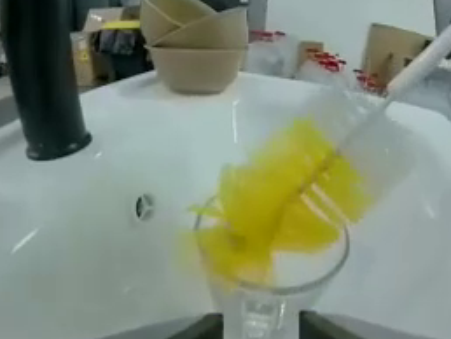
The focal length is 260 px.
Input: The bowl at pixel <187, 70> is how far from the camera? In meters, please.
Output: around 0.246 meters
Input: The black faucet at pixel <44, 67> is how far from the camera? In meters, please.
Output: around 0.115 meters
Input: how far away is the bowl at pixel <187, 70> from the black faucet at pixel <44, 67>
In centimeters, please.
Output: around 14.8 centimeters
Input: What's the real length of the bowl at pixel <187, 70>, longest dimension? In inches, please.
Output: around 3.3 inches
